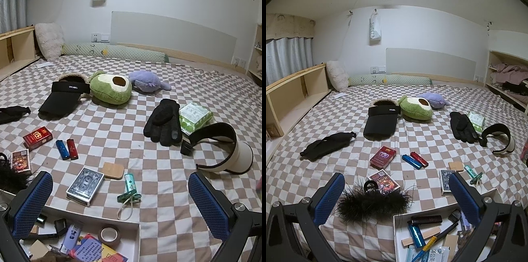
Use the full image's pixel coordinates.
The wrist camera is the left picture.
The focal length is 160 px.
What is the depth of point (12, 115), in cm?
52.2
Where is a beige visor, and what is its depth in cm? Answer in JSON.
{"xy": [221, 151], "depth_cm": 45.8}
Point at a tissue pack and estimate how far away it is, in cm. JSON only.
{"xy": [195, 115], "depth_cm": 53.4}
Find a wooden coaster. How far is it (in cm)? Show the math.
Pixel: (113, 170)
Opposite edges: (101, 169), (123, 172)
Size in the image = √((123 - 101)² + (172 - 169)²) = 22 px
Real size ≈ 5.5 cm
Depth = focal length · real size / size in the image = 160 · 5.5 / 22 = 40.0 cm
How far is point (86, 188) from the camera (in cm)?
33.1
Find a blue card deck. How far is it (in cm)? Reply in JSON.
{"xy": [85, 185], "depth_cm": 33.7}
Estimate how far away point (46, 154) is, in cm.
42.6
